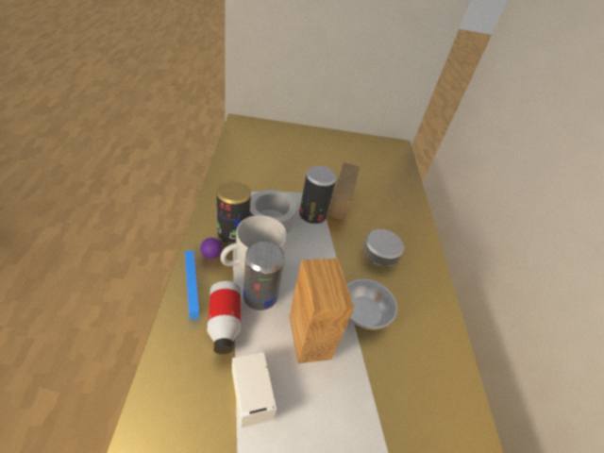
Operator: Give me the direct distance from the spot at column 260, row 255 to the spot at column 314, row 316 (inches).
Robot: about 6 inches
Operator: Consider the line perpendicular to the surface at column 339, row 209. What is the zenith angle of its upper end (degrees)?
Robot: about 90 degrees
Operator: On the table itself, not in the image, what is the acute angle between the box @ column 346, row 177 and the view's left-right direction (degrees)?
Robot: about 76 degrees
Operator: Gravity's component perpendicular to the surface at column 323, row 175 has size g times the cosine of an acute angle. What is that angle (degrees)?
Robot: about 0 degrees
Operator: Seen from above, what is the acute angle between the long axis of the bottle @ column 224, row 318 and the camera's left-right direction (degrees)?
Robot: about 84 degrees
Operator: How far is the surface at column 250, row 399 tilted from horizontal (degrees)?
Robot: about 0 degrees
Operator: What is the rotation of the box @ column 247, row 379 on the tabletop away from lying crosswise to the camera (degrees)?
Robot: about 74 degrees
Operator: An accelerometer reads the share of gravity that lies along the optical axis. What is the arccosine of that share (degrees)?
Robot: about 45 degrees
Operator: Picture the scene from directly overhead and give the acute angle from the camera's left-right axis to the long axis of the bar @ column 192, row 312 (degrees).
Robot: about 75 degrees
